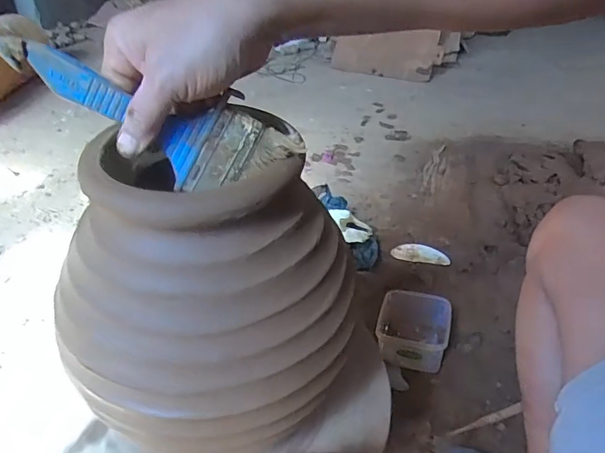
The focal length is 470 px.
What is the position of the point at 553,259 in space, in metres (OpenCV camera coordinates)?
(0.289, 0.039, 0.540)

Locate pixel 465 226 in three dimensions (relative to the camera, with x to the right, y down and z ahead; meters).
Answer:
(0.428, 0.001, 1.228)

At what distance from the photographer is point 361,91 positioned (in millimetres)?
1871

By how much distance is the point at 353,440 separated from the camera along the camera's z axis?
0.505 metres

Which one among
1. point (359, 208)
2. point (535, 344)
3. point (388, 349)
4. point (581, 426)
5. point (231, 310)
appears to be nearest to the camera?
point (231, 310)

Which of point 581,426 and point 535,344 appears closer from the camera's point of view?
point 581,426

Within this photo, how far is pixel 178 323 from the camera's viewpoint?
0.337 m

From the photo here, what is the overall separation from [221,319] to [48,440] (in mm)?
650

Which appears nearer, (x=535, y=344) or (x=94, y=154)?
(x=94, y=154)

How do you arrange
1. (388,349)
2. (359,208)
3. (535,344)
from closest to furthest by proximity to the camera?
(535,344) → (388,349) → (359,208)

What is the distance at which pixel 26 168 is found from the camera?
61.86 inches

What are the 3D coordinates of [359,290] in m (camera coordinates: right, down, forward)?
(0.130, 0.145, 1.062)

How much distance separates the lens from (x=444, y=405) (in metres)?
0.845

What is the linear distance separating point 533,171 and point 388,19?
3.765 feet

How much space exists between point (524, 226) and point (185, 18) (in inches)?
40.41

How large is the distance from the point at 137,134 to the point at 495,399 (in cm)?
79.4

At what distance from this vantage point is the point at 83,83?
309 mm

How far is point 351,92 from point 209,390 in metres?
1.666

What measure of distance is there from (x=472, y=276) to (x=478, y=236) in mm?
154

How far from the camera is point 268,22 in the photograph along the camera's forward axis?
29.5 cm

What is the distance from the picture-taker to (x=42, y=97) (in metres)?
1.862

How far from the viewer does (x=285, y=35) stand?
0.317m

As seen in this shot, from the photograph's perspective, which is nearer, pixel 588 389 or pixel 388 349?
pixel 588 389
